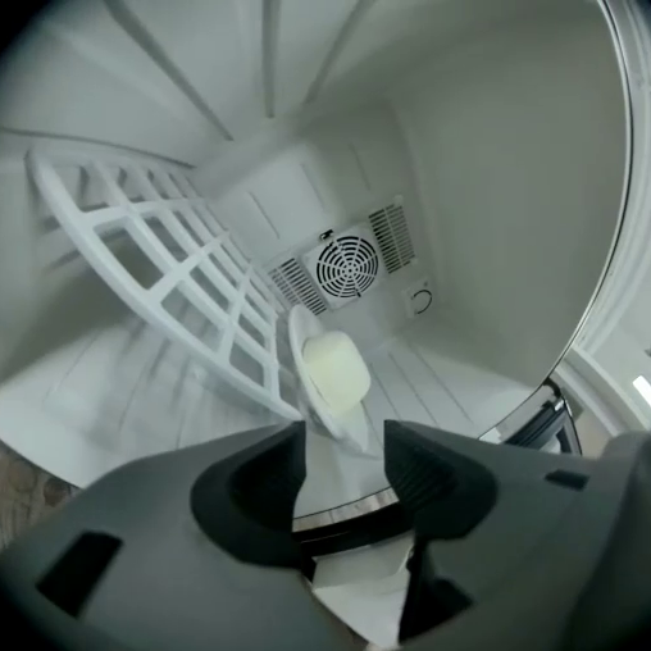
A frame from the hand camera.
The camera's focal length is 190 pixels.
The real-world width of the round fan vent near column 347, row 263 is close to 7.8 centimetres.
